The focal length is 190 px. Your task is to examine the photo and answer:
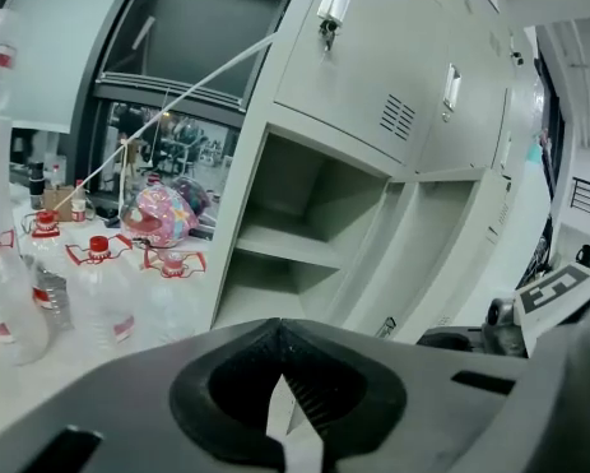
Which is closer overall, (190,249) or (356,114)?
(356,114)

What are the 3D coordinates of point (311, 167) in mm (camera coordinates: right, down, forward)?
(62, -251, 674)

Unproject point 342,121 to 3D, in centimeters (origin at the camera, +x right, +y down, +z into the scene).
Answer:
(7.5, -17.6, 26.5)

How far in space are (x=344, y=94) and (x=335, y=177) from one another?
330mm

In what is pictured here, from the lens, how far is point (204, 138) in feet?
3.234

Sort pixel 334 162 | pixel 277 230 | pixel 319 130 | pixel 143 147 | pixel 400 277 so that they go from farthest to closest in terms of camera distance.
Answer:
1. pixel 143 147
2. pixel 334 162
3. pixel 277 230
4. pixel 400 277
5. pixel 319 130

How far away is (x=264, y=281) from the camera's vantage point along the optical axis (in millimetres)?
635

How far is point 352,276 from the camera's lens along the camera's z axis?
15.33 inches

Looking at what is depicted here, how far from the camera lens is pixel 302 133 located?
0.259m

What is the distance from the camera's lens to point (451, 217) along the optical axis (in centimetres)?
24.9

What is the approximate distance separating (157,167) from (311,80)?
4.016ft

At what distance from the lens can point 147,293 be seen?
50.1 centimetres

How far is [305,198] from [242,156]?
0.478 metres

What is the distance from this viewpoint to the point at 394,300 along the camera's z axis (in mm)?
318

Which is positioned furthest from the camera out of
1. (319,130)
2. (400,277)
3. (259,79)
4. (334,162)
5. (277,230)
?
(334,162)

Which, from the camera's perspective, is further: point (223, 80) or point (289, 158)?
point (223, 80)

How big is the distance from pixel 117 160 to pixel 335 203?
1375 mm

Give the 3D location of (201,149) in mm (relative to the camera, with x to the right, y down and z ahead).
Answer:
(-558, -523, 1016)

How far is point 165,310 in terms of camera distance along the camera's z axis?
509mm

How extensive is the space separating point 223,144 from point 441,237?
1143 millimetres

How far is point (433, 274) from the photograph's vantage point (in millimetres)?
265

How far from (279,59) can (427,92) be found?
28.4cm

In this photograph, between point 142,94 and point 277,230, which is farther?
point 142,94
